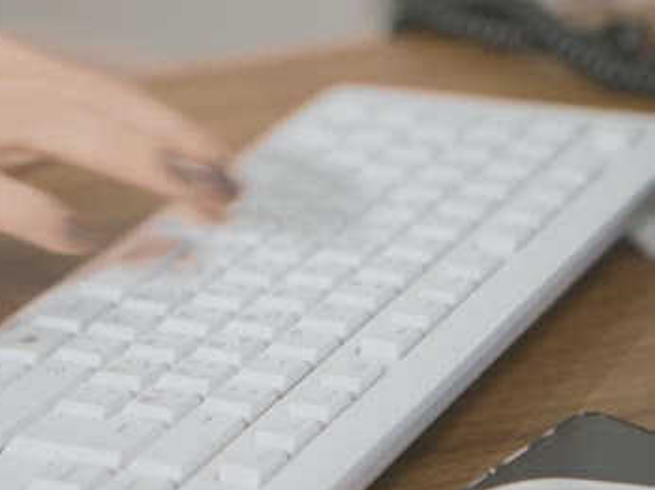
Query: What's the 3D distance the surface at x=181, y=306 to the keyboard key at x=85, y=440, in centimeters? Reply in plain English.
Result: distance from the surface at x=181, y=306 to the keyboard key at x=85, y=440 is roughly 8.0 cm
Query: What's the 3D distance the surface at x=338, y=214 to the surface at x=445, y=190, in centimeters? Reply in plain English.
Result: distance from the surface at x=338, y=214 to the surface at x=445, y=190 is roughly 3.4 cm
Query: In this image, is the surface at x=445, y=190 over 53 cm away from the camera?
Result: yep
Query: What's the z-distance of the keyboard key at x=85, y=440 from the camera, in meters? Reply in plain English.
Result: Looking through the camera, the keyboard key at x=85, y=440 is about 0.550 m away.
